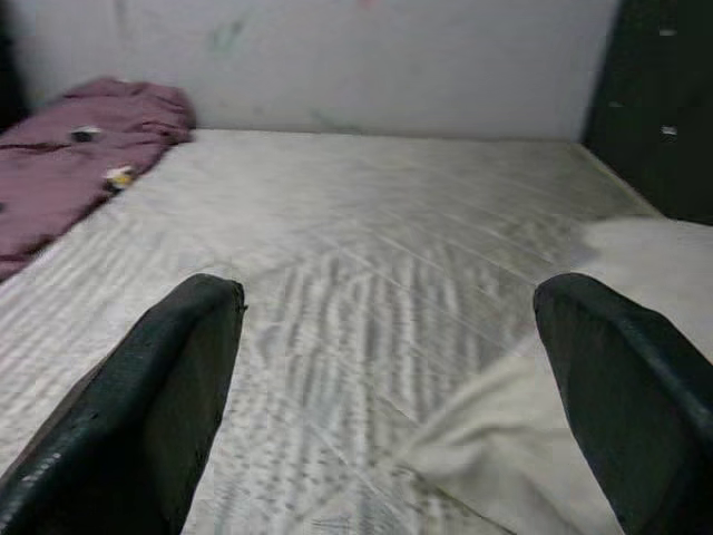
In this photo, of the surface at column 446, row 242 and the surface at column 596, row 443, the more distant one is the surface at column 446, row 242.
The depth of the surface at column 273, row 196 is 104cm.
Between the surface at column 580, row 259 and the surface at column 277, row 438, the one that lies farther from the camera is the surface at column 580, row 259.
